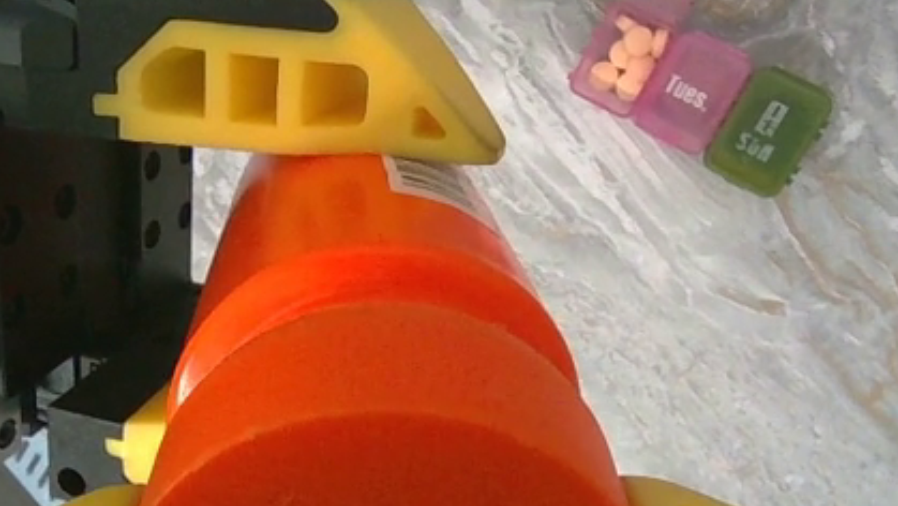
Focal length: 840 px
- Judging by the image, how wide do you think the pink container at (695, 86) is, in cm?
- roughly 3.0 cm
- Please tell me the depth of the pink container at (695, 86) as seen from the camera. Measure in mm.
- It's about 301 mm away.
